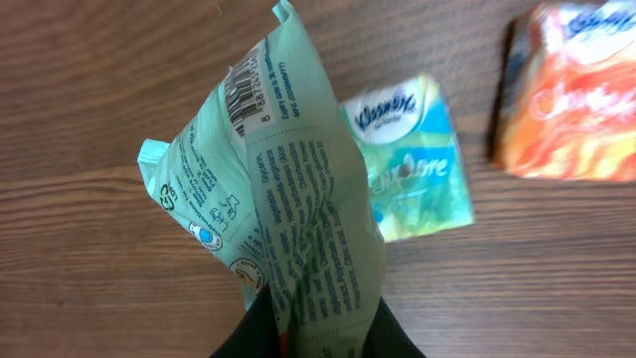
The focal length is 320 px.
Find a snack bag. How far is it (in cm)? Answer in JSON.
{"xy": [398, 118], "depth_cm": 14.9}
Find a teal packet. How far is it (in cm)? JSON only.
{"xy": [254, 178], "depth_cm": 7.9}
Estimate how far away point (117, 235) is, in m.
0.222
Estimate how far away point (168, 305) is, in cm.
22.5
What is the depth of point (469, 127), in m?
0.170
